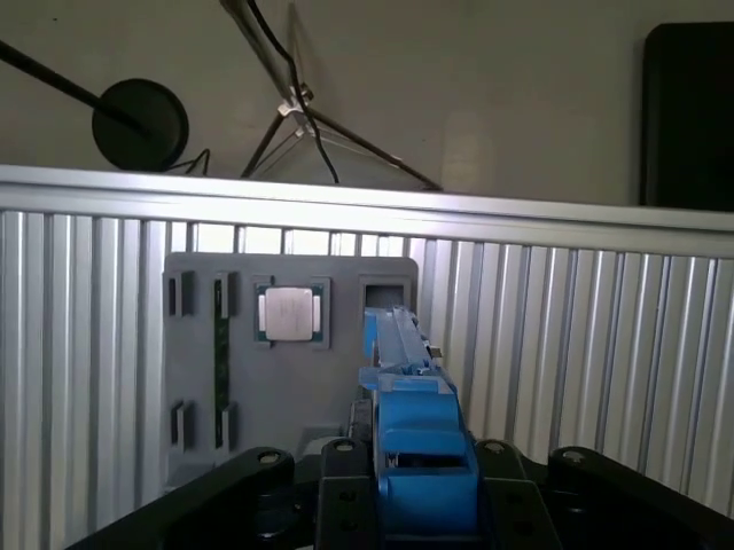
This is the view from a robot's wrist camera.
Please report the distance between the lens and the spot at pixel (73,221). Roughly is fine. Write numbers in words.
fifteen inches

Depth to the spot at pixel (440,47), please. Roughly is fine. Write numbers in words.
forty-five inches

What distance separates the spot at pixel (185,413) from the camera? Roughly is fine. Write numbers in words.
fourteen inches

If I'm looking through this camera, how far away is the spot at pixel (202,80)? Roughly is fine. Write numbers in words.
forty-six inches

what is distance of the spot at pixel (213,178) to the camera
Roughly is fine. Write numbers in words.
fifteen inches

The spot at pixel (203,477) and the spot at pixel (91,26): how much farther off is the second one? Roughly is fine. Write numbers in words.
forty-two inches

